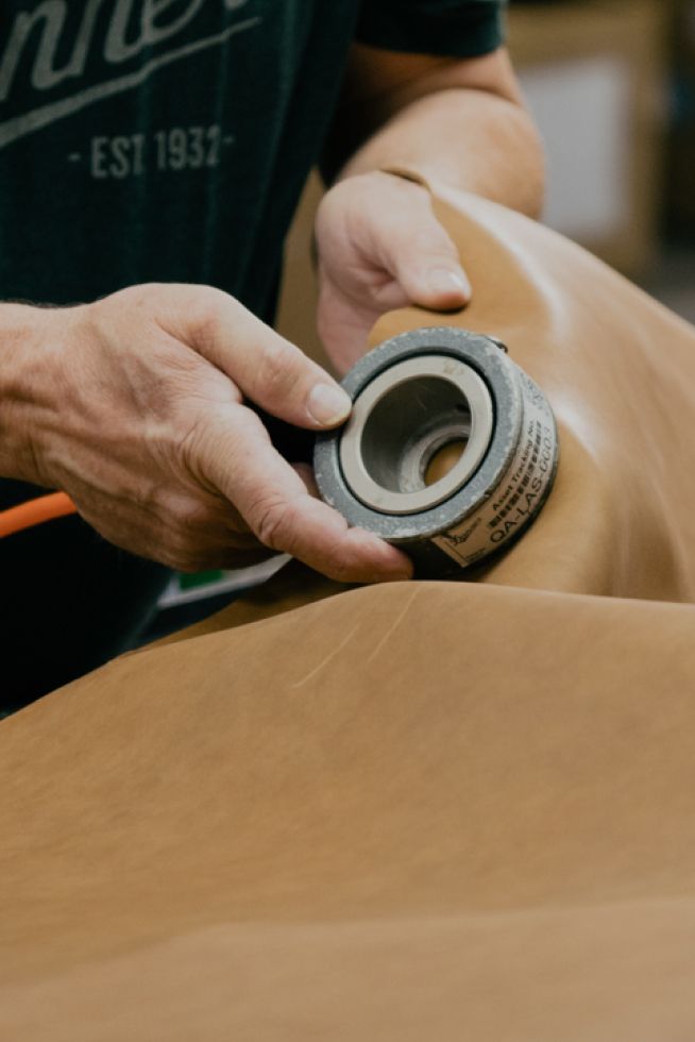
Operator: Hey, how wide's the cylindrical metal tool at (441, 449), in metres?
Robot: 0.082 metres
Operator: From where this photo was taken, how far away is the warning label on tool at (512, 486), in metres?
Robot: 0.678 metres
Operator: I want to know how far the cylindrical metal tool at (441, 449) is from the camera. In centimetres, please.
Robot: 72.2 centimetres
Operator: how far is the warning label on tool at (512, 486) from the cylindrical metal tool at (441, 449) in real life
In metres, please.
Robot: 0.052 metres
